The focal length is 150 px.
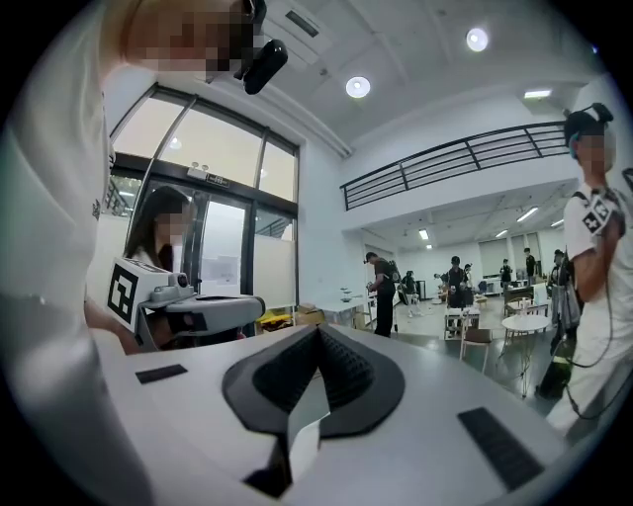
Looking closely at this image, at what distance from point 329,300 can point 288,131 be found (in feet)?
13.351

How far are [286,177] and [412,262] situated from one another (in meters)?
6.921

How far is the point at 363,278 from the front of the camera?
4.288m

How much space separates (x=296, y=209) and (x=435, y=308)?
632.3cm

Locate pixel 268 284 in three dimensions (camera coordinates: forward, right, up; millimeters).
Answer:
(2520, -879, -572)

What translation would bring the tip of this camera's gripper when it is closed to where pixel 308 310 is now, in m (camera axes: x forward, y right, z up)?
(2.186, -0.158, -0.897)

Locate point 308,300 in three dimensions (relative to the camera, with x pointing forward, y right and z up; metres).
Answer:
(2.702, -0.192, -0.922)

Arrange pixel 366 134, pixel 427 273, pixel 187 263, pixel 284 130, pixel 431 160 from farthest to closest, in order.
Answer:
pixel 427 273
pixel 366 134
pixel 284 130
pixel 431 160
pixel 187 263

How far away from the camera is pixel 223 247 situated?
2.015m

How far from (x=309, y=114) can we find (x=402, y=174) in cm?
258.7

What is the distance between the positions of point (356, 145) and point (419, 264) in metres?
6.041

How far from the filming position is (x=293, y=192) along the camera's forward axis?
325.0 centimetres

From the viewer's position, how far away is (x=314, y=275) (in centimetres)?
289.3

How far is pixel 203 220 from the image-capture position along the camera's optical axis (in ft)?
5.977

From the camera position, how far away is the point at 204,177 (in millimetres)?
1773

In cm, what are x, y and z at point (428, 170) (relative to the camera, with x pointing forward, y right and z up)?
(251.3, 235.5, 174.0)

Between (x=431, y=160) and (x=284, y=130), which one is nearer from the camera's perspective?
(x=431, y=160)

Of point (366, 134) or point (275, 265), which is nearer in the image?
point (275, 265)

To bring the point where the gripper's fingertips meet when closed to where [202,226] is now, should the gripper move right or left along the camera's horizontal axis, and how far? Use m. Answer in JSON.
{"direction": "left", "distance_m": 1.663}

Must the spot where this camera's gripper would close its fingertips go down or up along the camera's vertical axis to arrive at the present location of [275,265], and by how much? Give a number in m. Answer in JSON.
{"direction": "down", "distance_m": 0.196}

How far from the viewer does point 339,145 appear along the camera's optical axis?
12.530 ft

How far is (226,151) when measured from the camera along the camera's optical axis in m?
2.181

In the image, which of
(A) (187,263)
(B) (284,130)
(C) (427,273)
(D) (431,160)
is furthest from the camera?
(C) (427,273)

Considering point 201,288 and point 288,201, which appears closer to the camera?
point 201,288

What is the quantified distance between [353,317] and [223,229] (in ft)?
10.010

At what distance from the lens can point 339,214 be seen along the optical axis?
379.2 centimetres

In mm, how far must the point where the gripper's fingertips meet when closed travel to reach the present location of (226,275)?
2366
